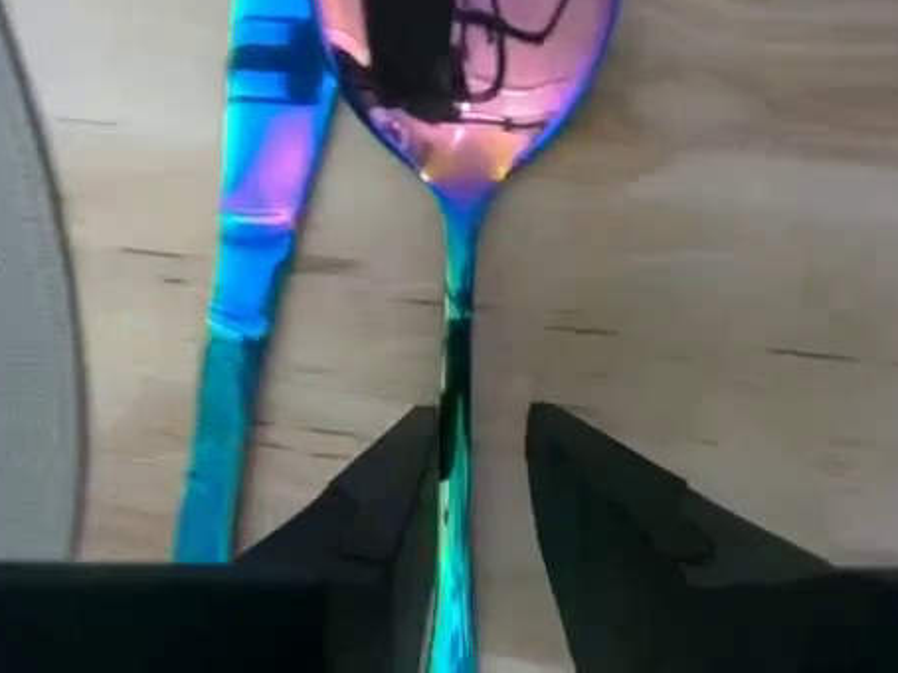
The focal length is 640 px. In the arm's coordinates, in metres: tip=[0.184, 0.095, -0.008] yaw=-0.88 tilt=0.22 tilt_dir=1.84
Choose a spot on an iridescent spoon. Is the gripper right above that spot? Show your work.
Iridescent spoon: at (465, 80)
Where the gripper would land: (484, 419)
Offset right in the image ≈ -0.004 m
Offset up in the image ≈ 0.056 m
Image right, in the arm's axes = (cos(yaw), sin(yaw)) = (cos(-0.88), sin(-0.88)) = (0.637, -0.771)
Image up, in the arm's axes = (-sin(yaw), cos(yaw)) = (0.771, 0.637)
Move = offset right × image right + offset up × image up = -0.004 × (0.637, -0.771) + 0.056 × (0.771, 0.637) = (0.041, 0.039) m
Target = tip + move = (0.184, 0.095) + (0.041, 0.039) = (0.225, 0.134) m
Distance to move = √(0.041² + 0.039²) = 0.057 m
Lined up (within 0.02 m)? 0.057 ≥ 0.02, so no
